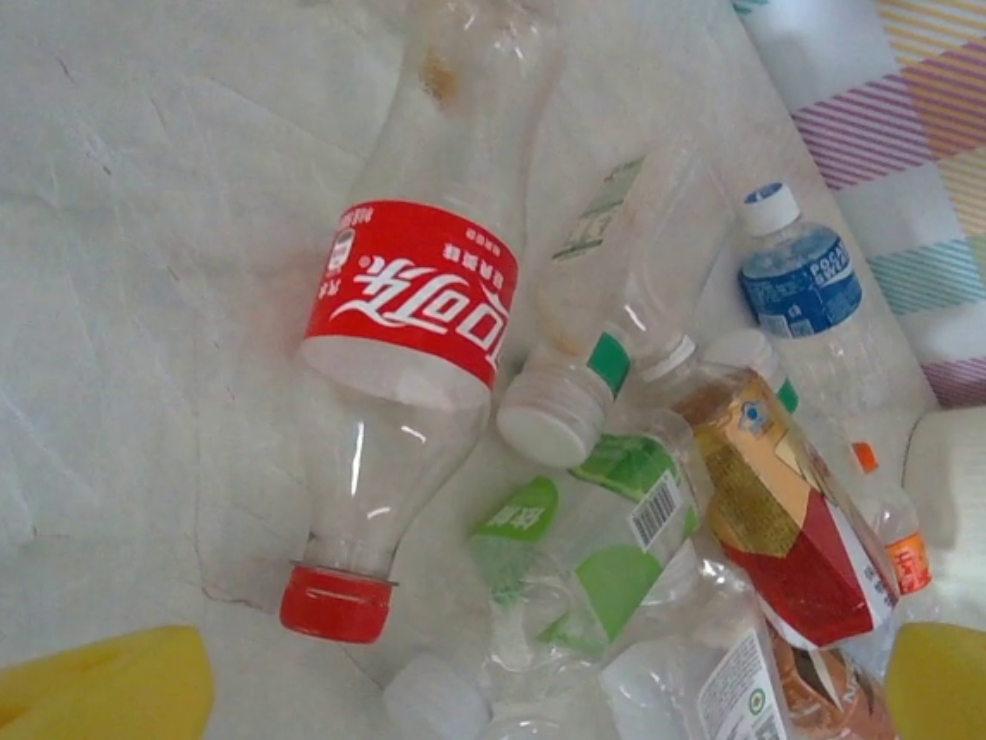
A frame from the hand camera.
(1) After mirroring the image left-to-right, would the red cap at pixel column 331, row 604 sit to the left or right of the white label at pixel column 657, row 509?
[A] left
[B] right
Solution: [B]
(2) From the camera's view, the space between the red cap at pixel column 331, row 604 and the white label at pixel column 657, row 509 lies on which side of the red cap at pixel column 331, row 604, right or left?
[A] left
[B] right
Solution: [B]
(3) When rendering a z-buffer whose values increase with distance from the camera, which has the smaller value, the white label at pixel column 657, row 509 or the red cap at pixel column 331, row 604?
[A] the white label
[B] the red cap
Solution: [B]
